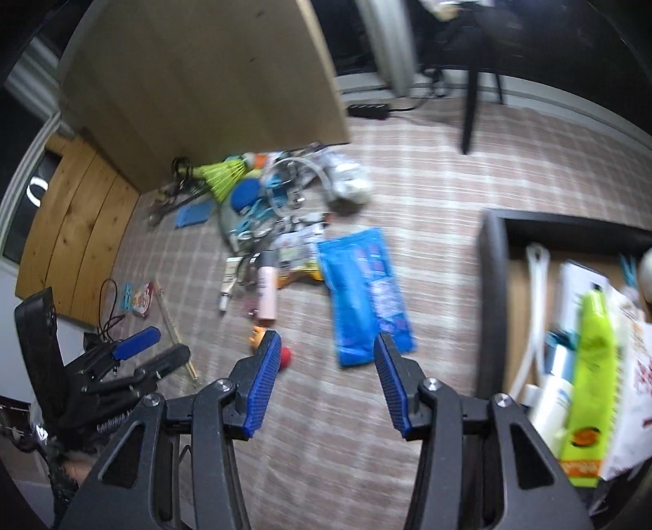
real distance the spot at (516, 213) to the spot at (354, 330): 17.4 cm
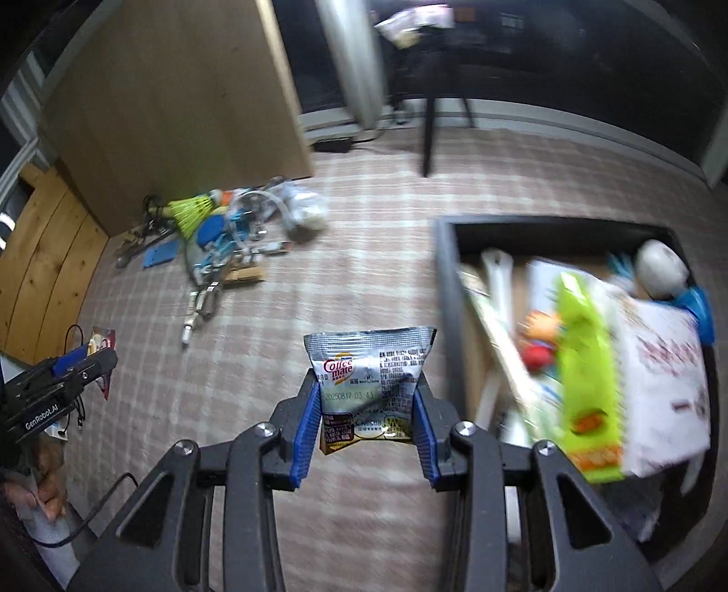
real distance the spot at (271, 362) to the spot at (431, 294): 15.6 cm
